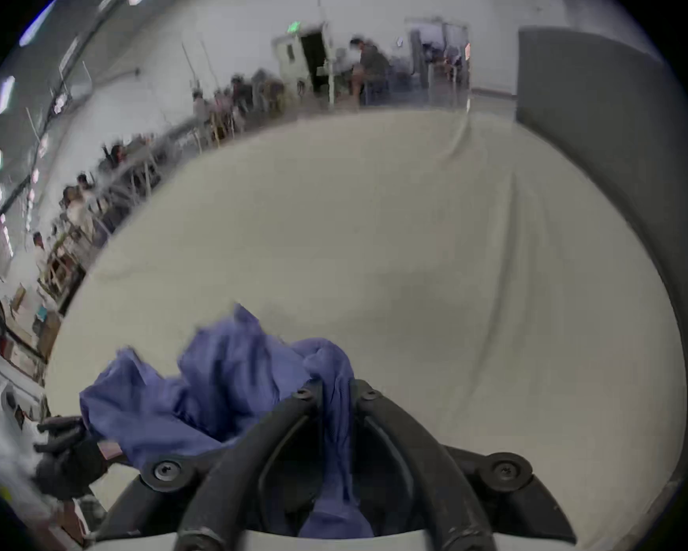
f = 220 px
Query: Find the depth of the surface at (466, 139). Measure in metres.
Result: 0.526 metres
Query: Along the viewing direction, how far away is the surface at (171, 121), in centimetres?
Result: 494.6 centimetres
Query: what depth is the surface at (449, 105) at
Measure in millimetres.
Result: 2971 millimetres
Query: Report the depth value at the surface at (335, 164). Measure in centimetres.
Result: 50.3 centimetres
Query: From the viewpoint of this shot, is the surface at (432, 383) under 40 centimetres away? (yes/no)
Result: yes
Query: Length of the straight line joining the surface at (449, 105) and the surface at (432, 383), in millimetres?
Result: 4562 millimetres
